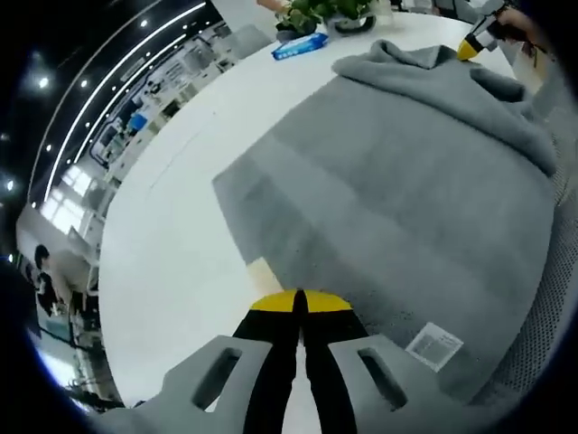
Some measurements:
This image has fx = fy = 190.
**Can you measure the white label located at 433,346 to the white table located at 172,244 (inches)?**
About 11.6 in.

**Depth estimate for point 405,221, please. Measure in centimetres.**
About 11.9 cm.

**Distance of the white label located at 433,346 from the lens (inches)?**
About 2.9 in.

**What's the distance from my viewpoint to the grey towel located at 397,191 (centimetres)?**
About 13.2 cm.

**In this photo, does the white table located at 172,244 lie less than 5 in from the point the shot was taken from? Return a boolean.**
False

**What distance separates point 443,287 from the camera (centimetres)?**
About 8.8 cm.

